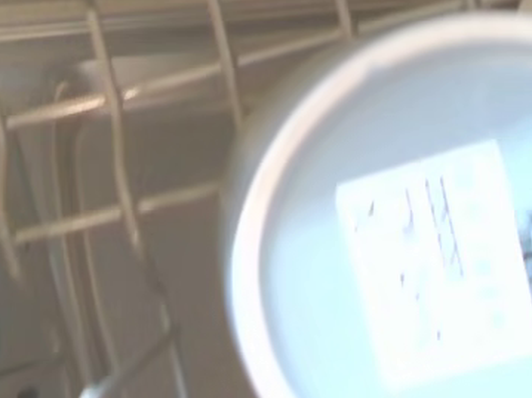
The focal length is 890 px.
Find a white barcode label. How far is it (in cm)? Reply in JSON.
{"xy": [429, 225], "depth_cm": 14.5}
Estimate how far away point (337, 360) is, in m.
0.149
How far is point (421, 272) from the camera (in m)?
0.146
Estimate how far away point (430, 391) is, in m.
0.149
